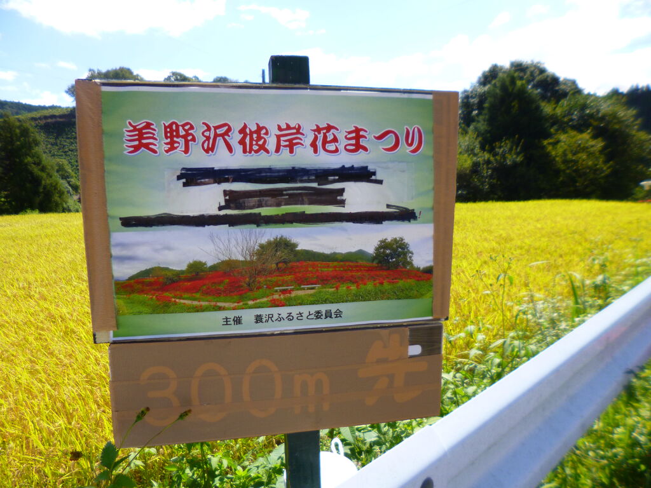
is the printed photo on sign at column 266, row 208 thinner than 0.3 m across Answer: nope
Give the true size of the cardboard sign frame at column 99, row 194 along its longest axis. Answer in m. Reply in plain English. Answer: The longest visible dimension of the cardboard sign frame at column 99, row 194 is 0.46 m.
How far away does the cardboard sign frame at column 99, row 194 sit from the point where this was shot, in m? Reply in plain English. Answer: From the lens, the cardboard sign frame at column 99, row 194 is about 0.59 m away.
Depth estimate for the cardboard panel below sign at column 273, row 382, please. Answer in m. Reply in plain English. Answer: From where the picture was taken, the cardboard panel below sign at column 273, row 382 is about 0.65 m away.
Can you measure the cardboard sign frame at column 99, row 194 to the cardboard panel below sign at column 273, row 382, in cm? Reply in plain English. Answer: The straight-line distance between the cardboard sign frame at column 99, row 194 and the cardboard panel below sign at column 273, row 382 is 33 cm.
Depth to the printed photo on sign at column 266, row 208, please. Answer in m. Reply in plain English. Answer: The distance from the camera to the printed photo on sign at column 266, row 208 is 0.61 m.
